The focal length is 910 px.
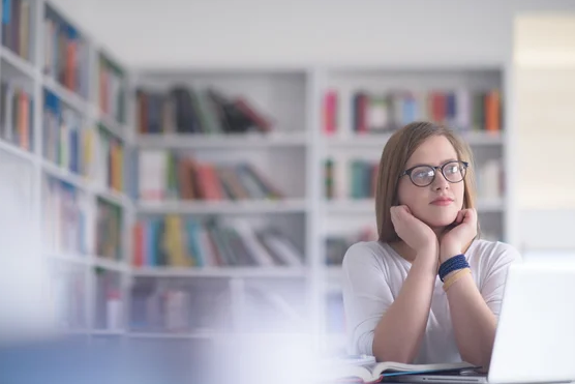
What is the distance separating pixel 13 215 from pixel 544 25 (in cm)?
513

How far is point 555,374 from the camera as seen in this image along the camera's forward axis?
1.22m

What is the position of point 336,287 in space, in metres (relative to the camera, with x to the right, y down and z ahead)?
(0.28, 0.54, 5.18)

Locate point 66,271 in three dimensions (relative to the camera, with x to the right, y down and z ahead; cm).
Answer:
(-106, 38, 433)

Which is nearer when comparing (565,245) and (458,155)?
(458,155)

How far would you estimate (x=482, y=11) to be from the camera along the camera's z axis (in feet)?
18.0

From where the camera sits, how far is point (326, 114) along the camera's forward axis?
5.13 meters

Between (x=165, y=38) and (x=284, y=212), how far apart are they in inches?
51.5

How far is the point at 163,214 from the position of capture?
5.34 m

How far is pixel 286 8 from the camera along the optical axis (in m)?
5.55

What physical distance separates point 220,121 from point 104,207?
2.79 feet

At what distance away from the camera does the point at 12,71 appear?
375 cm

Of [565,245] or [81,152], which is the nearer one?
[81,152]

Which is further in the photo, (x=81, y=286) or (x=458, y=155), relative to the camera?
(x=81, y=286)

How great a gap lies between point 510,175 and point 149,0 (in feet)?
7.98

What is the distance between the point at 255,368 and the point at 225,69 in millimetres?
4708

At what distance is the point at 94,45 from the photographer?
15.2 feet

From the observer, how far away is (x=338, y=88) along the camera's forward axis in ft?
17.6

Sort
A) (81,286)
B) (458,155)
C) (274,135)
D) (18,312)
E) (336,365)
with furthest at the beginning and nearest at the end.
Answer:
(274,135) > (81,286) > (458,155) > (336,365) > (18,312)

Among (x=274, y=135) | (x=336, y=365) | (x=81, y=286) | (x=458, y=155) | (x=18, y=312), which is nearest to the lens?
(x=18, y=312)

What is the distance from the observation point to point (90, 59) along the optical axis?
4542mm

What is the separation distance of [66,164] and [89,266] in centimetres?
59

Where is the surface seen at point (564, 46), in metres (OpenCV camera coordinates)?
(1.69, -0.89, 5.54)
